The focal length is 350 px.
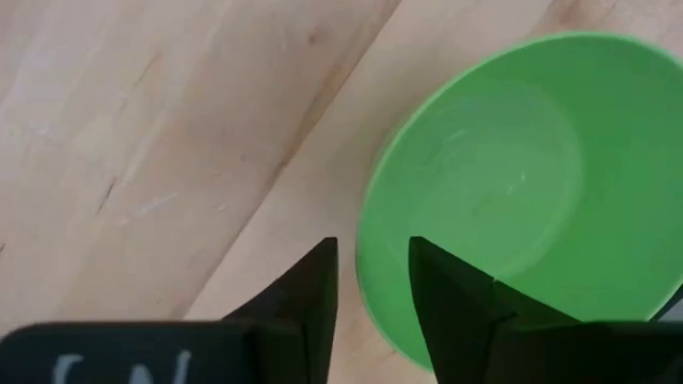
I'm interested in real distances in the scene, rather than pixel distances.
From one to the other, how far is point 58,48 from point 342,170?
10.8 centimetres

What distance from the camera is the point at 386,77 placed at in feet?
0.44

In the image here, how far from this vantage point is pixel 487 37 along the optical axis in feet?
0.44

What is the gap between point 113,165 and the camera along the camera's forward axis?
0.431 ft

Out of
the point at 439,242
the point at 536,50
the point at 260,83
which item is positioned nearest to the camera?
the point at 536,50

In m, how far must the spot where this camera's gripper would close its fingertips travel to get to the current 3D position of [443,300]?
0.03

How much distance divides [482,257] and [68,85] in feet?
0.57

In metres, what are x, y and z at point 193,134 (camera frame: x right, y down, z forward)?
(-0.058, -0.023, 0.132)

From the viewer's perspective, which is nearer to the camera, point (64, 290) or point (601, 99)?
point (601, 99)

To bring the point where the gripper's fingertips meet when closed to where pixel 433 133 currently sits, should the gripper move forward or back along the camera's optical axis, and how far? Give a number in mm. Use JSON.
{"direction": "forward", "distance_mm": 22}

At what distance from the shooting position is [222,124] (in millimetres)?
132

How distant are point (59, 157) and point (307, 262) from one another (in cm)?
11.1

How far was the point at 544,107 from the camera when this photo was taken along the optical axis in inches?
5.07

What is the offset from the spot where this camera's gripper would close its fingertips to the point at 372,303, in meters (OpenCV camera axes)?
(0.000, 0.018, 0.010)

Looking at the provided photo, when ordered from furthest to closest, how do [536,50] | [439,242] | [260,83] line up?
[439,242] → [260,83] → [536,50]

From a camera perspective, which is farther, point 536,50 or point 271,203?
point 271,203

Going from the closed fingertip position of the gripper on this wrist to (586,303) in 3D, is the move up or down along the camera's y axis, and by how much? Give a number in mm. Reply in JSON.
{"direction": "down", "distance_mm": 24}

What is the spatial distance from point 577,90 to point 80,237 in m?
0.20

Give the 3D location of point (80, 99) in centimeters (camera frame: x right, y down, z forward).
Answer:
(-9.4, -3.4, 12.2)

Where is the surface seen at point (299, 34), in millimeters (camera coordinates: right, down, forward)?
(-16, -58, 124)

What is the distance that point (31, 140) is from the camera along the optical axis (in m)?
0.12

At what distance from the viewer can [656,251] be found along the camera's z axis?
4.82 inches

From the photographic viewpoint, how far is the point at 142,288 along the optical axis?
152 millimetres

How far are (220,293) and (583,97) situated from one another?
0.546ft

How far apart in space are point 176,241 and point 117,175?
0.04 metres

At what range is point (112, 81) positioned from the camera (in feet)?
0.40

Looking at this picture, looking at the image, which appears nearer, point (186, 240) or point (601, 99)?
point (601, 99)
